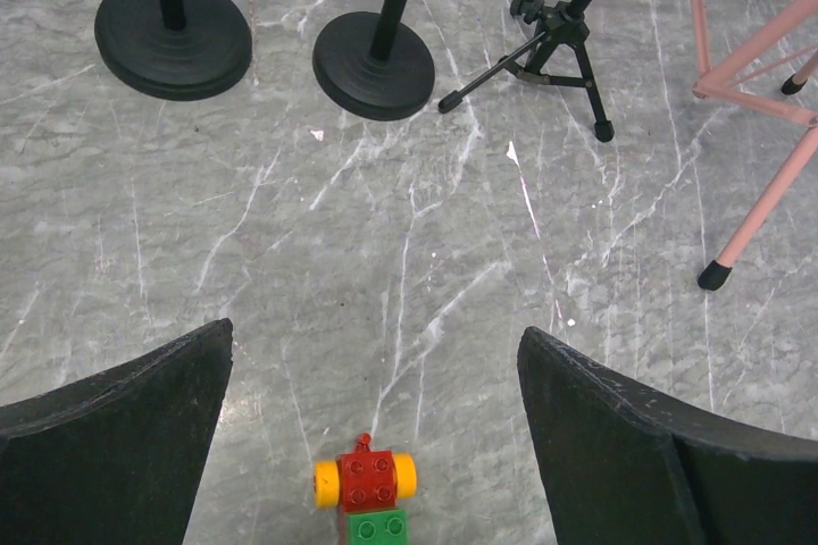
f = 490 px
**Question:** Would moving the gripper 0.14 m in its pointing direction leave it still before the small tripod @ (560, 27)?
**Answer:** yes

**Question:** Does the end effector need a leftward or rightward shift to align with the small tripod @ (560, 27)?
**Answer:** right

